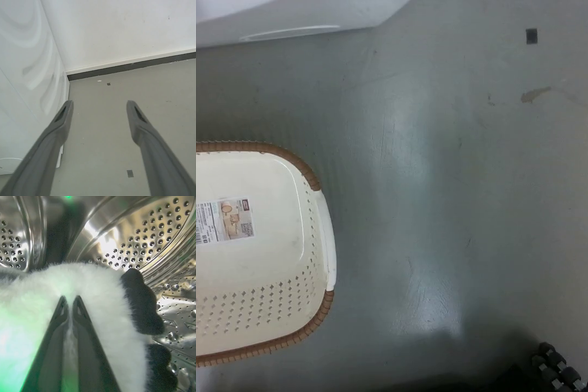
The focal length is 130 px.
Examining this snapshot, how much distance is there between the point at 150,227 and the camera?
283 mm

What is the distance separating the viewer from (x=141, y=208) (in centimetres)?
26.8

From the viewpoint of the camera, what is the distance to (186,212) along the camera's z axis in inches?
10.71

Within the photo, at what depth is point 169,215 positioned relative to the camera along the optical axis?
0.886ft

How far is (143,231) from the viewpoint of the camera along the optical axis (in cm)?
28.8

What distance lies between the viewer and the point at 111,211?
0.836ft
